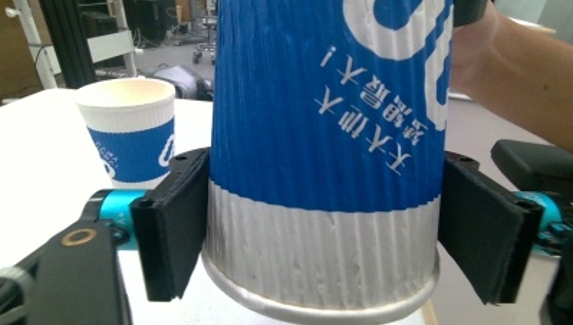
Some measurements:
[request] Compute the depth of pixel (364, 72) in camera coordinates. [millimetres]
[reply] 65 millimetres
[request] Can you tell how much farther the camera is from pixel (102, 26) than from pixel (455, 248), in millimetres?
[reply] 2218 millimetres
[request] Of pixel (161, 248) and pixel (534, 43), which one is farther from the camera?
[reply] pixel (534, 43)
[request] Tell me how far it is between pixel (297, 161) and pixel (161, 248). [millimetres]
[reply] 36 millimetres
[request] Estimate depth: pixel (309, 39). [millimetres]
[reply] 64 millimetres
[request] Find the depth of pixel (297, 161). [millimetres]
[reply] 69 millimetres
